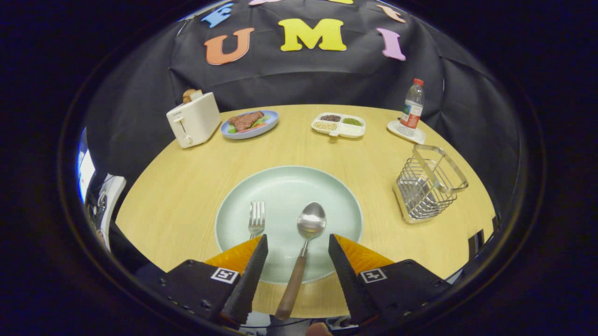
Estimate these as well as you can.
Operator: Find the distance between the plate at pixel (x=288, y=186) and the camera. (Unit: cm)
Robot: ~25.4 centimetres
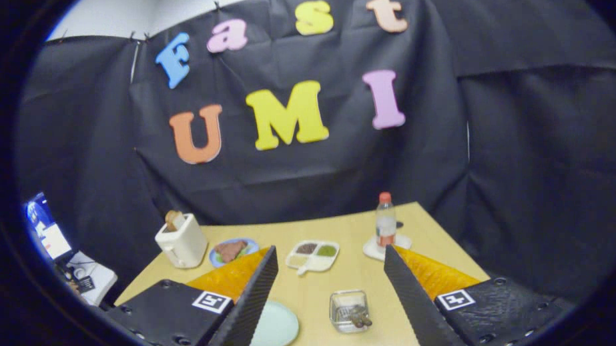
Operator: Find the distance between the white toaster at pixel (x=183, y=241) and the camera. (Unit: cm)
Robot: ~61.5 centimetres
